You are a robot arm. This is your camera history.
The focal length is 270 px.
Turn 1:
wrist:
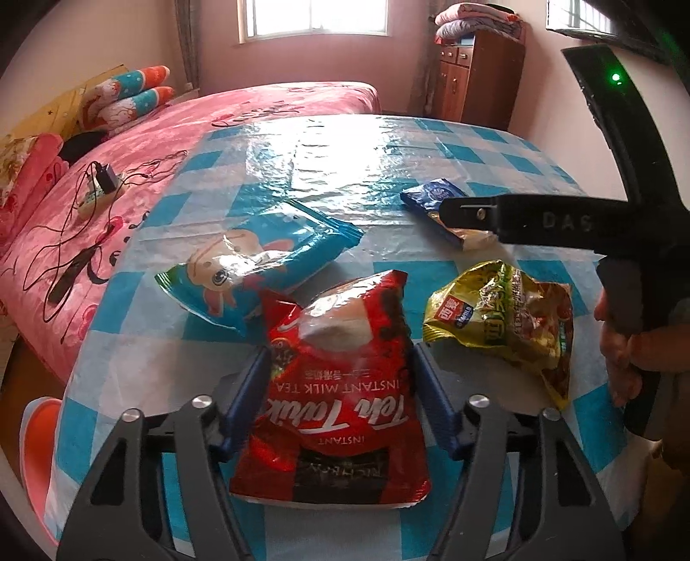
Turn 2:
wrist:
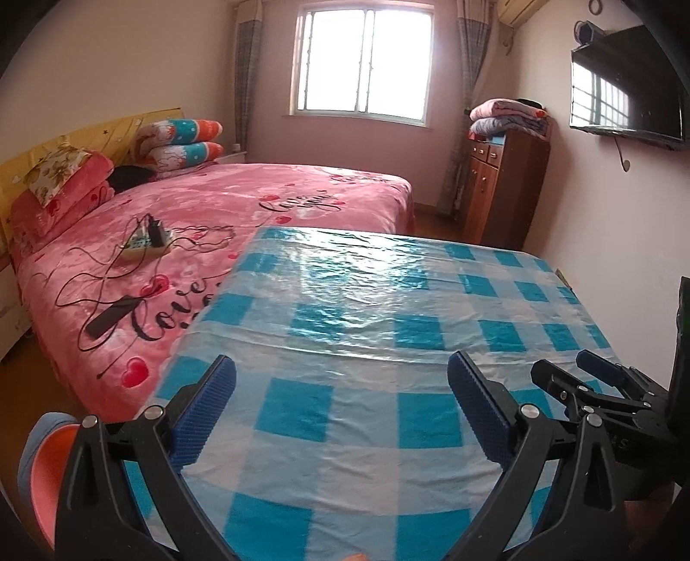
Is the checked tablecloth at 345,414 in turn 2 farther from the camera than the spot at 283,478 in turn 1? Yes.
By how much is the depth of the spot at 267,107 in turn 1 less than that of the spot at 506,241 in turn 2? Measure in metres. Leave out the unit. 0.622
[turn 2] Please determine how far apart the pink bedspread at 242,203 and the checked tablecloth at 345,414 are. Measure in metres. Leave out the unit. 0.879
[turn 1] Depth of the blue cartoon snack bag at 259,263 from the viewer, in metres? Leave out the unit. 0.129
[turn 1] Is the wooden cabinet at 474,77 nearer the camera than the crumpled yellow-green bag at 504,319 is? No.
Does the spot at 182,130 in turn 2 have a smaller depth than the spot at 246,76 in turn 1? Yes.
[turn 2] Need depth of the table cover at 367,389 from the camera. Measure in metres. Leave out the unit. 0.220
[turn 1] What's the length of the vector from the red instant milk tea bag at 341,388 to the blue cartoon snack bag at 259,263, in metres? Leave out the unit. 0.074
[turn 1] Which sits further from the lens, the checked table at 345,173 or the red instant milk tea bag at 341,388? checked table
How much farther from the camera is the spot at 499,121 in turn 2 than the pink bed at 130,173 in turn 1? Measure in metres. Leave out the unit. 0.544
